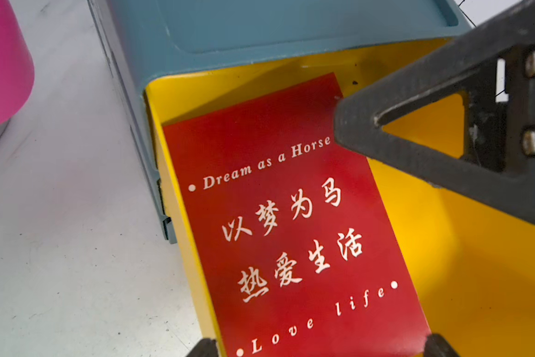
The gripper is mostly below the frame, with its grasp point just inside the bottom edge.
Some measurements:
By how much should the gripper move forward to bring its tips level with the red postcard at <298, 238>?
Options: 0.060 m | 0.035 m | 0.020 m | 0.011 m
0.060 m
